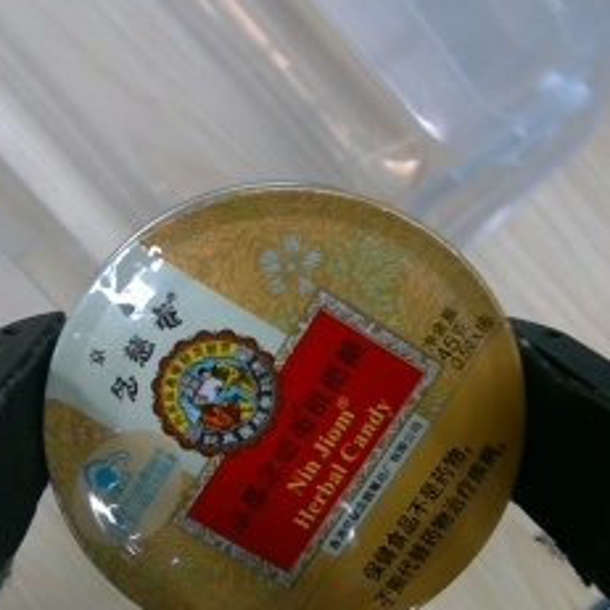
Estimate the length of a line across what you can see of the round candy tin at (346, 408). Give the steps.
Physical size ≈ 5.9 cm
Endpoints: (49, 403), (521, 411)
Apparent size = √((521 - 49)² + (411 - 403)²) = 472 px
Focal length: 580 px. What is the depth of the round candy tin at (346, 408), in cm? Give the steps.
Distance = focal length × physical size / apparent size = 580 × 5.9 / 472 = 7.2 cm
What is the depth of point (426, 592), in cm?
7.4
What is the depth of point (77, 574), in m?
0.249
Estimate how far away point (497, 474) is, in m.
0.072
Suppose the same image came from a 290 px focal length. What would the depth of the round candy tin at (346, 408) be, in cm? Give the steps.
Distance = focal length × physical size / apparent size = 290 × 5.9 / 472 = 3.6 cm
